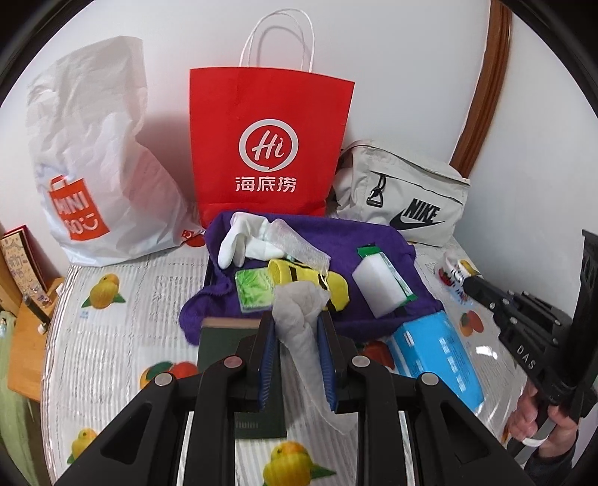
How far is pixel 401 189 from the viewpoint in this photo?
1.292ft

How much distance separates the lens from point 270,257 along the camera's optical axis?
32.0 cm

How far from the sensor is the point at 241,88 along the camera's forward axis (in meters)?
0.229

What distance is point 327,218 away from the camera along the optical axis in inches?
15.94

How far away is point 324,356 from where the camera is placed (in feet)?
0.313

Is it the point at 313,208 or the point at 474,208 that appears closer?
the point at 313,208

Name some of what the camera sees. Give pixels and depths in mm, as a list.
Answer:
- red paper bag (269, 142): 295 mm
- crumpled grey-white tissue (299, 310): 110 mm
- beige Nike pouch (404, 194): 396 mm
- dark green book (224, 344): 198 mm
- green packet (254, 292): 286 mm
- white glove (239, 239): 308 mm

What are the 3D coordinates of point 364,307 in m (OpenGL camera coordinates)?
(0.103, -0.070, -0.325)

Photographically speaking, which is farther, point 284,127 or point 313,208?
point 313,208

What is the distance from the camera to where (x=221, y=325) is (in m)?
0.211

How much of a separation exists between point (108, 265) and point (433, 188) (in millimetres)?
634

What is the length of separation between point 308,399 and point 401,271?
0.267m

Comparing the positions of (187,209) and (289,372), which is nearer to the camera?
(289,372)

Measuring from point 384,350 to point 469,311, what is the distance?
0.236 m

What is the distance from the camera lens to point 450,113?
435mm

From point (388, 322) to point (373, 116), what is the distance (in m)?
0.430

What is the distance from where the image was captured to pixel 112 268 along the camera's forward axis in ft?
0.951

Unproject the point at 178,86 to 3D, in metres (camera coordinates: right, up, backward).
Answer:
(-0.202, 0.300, -0.275)
